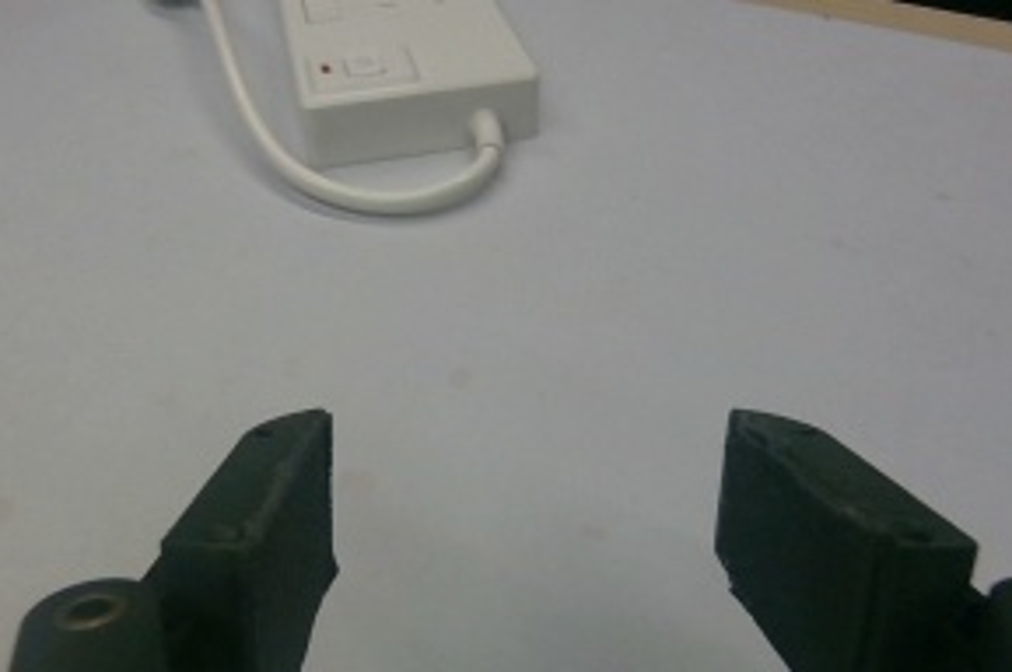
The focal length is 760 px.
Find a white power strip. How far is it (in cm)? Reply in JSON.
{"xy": [411, 64], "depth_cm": 27.4}
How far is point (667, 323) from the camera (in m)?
0.225
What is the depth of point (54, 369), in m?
0.218
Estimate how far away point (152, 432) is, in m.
0.203
